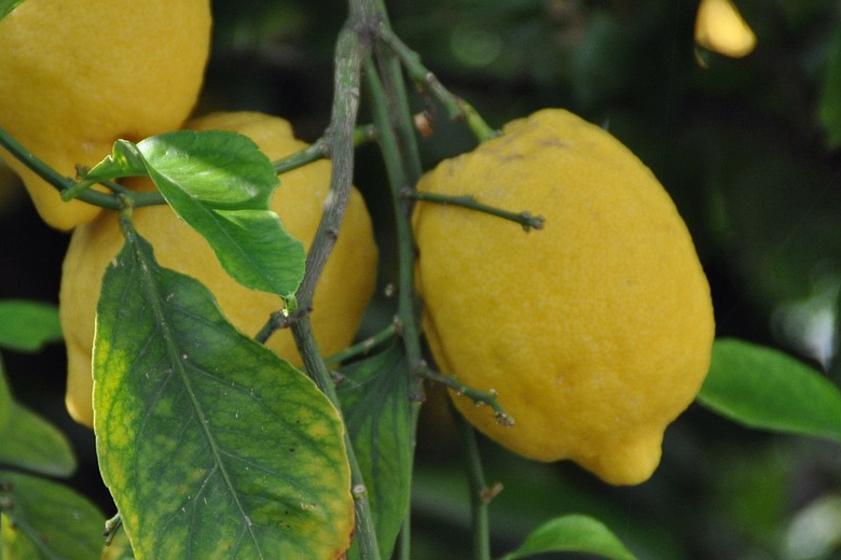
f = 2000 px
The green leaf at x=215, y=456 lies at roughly 44.1 centimetres from the camera.
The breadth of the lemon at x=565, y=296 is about 6.8 centimetres.
